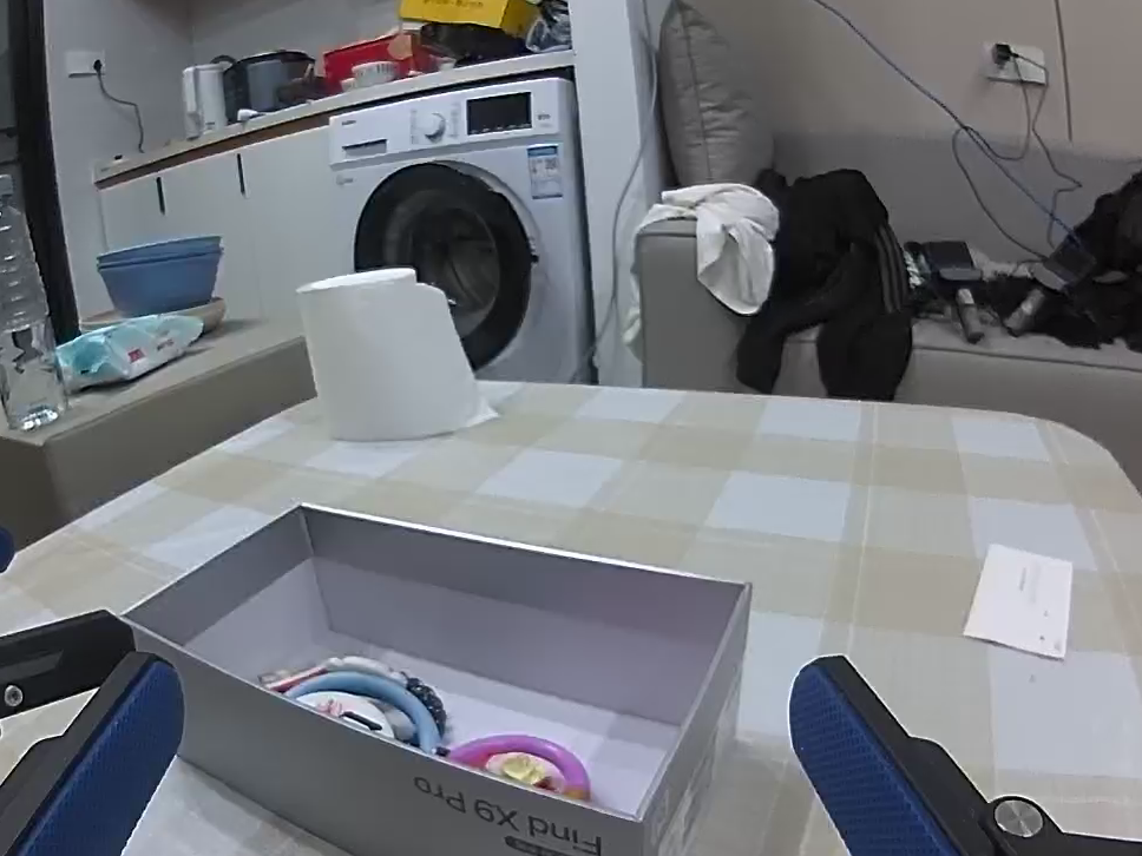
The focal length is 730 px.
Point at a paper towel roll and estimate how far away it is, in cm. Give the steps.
Location: (381, 335)
Endpoints: (313, 372), (458, 339)
Apparent span = sqrt((458 - 313)^2 + (372 - 339)^2) = 149 px
Physical span ≈ 11.6 cm
Depth = focal length * physical span / apparent span = 730 * 11.6 / 149 = 56.8 cm
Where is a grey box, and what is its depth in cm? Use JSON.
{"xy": [617, 659], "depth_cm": 23.7}
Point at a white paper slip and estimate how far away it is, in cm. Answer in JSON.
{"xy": [1023, 600], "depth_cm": 26.1}
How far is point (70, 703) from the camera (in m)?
0.269
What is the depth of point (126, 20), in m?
2.099
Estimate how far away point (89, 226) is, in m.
2.178
